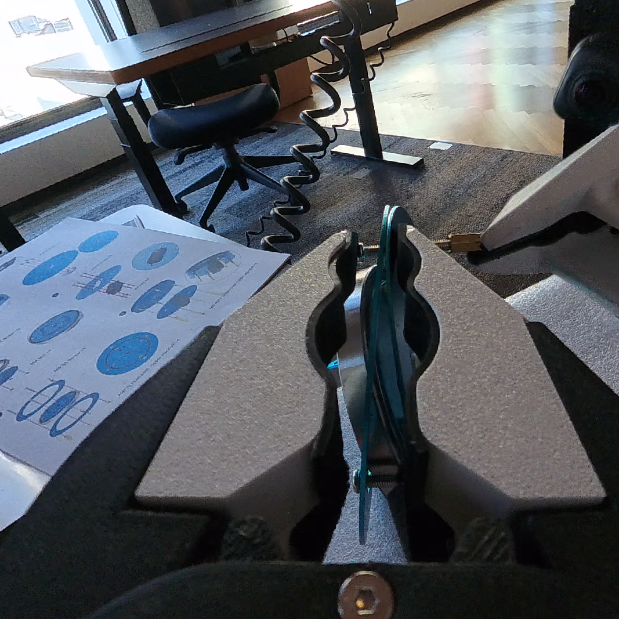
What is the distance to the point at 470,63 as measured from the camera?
3192mm

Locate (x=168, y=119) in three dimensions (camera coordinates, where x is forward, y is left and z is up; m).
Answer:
(1.893, 0.519, 0.755)

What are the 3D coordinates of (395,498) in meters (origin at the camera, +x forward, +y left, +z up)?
(0.170, -0.034, -0.067)

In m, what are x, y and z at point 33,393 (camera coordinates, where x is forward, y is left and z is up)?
(0.333, 0.167, -0.050)

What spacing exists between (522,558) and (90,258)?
18.10 inches

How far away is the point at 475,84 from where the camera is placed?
2.790 meters

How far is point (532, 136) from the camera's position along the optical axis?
2.012 metres

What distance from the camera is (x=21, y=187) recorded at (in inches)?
114.78

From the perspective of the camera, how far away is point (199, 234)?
473 mm

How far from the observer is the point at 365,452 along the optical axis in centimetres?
13.7

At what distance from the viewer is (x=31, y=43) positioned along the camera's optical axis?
296.3 centimetres

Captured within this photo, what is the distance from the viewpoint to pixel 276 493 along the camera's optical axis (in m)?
0.071

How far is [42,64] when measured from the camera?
1553mm
